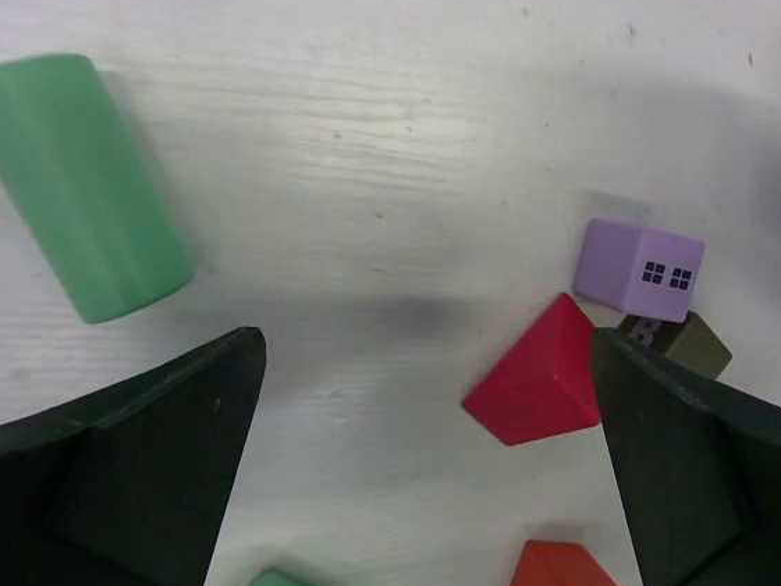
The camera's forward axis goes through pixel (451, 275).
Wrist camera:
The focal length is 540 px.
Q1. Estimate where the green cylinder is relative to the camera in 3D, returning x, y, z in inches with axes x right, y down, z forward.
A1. [-3.3, -0.8, 4.9]

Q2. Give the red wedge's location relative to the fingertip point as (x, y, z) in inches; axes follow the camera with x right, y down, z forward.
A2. [1.4, 0.4, 1.2]

